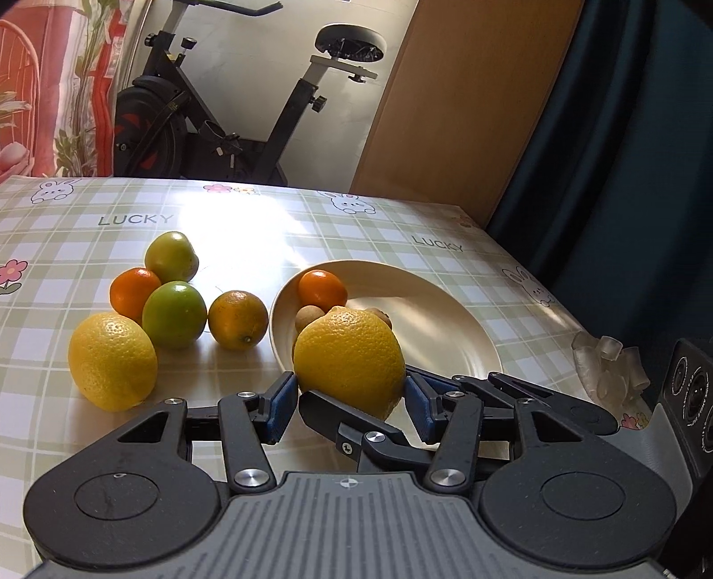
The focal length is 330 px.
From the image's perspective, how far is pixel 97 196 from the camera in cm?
32.5

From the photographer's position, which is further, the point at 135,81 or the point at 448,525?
the point at 135,81

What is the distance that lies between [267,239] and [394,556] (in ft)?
1.13

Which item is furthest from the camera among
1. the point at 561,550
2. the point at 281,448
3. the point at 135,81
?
the point at 135,81

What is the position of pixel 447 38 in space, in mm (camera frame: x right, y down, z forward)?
(185, -497, 464)

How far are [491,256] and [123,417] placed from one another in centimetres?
52.6

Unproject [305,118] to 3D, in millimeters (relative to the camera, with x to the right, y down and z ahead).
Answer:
(-177, -740, 1199)

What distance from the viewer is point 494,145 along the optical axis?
581 mm

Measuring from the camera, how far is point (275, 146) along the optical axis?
94.0 cm

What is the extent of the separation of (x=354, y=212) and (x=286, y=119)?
0.62 meters

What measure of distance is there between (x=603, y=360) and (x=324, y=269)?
34.4cm

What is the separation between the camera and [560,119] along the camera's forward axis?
49.1 centimetres

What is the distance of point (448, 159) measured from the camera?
61.8 centimetres

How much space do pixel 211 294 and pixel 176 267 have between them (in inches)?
1.62

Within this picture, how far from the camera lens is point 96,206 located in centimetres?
30.7

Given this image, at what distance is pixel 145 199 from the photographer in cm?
34.9

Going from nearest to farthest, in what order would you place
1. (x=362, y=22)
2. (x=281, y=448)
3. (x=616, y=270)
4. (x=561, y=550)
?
1. (x=561, y=550)
2. (x=281, y=448)
3. (x=616, y=270)
4. (x=362, y=22)

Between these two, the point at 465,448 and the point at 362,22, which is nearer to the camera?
the point at 465,448

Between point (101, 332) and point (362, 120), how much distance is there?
1320mm

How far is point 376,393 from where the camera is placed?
0.13m

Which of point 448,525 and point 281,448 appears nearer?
point 448,525

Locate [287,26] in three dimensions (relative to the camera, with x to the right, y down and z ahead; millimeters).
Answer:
(-230, -1017, 908)

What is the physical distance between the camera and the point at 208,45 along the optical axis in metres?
0.95
